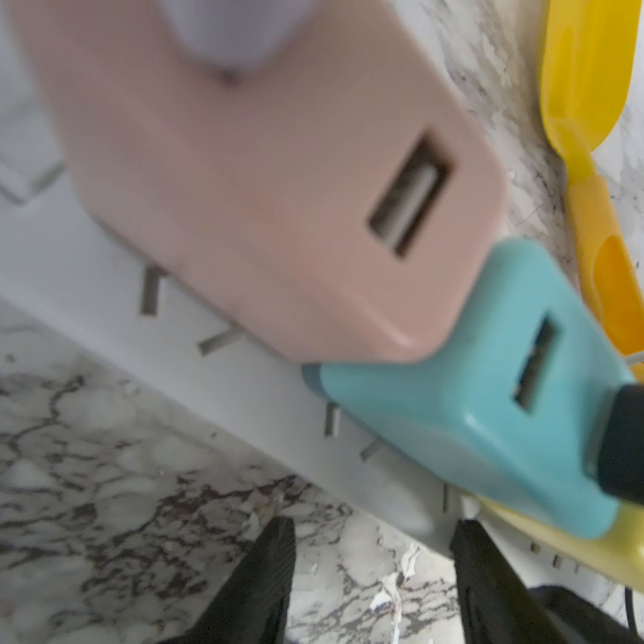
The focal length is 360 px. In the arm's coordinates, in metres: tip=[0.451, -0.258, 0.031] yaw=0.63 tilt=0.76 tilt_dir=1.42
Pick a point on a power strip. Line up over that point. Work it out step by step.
Power strip: pixel (17, 234)
Where the gripper would land: (340, 508)
Gap right in the image ≈ -0.073 m
Gap up in the image ≈ 0.067 m
Image right, in the arm's axes = (cos(yaw), sin(yaw)) = (cos(0.63), sin(0.63)) = (0.808, 0.589)
Image up, in the arm's axes = (-sin(yaw), cos(yaw)) = (-0.589, 0.808)
Move = gap right × image right + gap up × image up = -0.073 × (0.808, 0.589) + 0.067 × (-0.589, 0.808) = (-0.098, 0.011) m
Goal = tip + move = (0.451, -0.258) + (-0.098, 0.011) = (0.353, -0.247) m
Length of the move = √((-0.098)² + 0.011²) = 0.099 m
Lined up already (within 0.02 m)? 0.099 ≥ 0.02, so no
